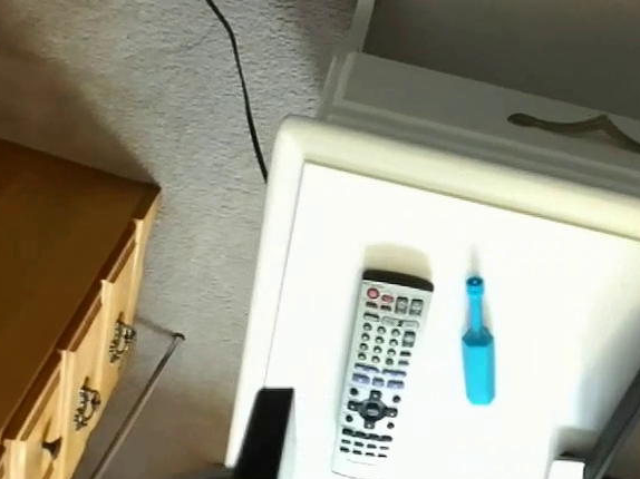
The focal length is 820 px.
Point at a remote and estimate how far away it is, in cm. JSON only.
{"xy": [396, 295], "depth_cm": 55.9}
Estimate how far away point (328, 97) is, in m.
0.57
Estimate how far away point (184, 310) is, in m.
1.50
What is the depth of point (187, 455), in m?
1.76
